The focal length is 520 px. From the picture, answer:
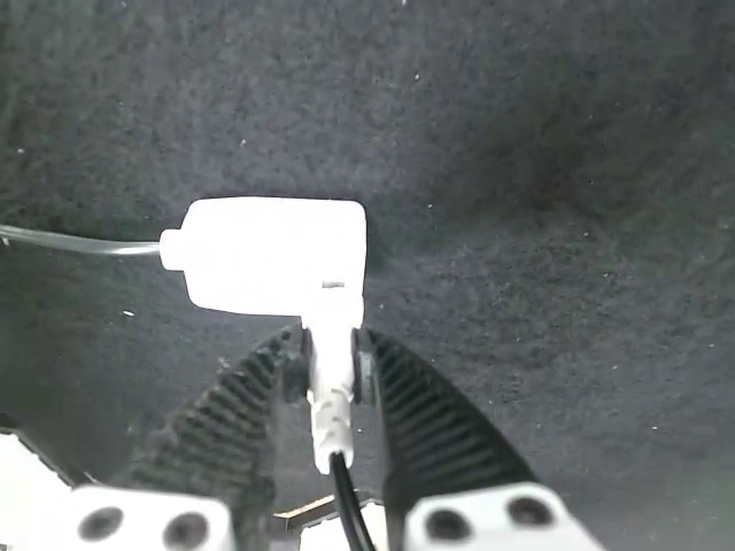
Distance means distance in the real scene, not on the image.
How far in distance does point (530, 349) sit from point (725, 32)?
109 mm

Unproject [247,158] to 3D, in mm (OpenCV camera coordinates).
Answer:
(-30, -29, 138)

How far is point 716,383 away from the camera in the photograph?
0.638ft

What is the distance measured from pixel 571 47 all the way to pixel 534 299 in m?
0.079

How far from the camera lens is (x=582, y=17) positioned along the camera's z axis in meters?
0.113

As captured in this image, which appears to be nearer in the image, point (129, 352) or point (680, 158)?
point (680, 158)

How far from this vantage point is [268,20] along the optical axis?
11.5 cm

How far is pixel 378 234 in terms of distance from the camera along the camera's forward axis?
15.3 cm

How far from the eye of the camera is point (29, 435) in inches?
8.98

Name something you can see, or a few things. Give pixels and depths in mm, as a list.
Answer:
- small white outlet block (276, 254): 141 mm
- white plug (331, 386): 123 mm

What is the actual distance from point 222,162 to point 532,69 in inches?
3.17

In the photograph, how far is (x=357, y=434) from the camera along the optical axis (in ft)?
0.729

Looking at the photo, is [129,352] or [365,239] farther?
[129,352]

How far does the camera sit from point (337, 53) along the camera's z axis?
0.119m

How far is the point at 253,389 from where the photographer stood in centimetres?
10.5

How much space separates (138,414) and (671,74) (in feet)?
0.715

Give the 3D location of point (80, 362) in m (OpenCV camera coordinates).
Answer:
(-0.105, 0.035, 0.196)

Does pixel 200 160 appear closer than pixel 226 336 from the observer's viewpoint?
Yes
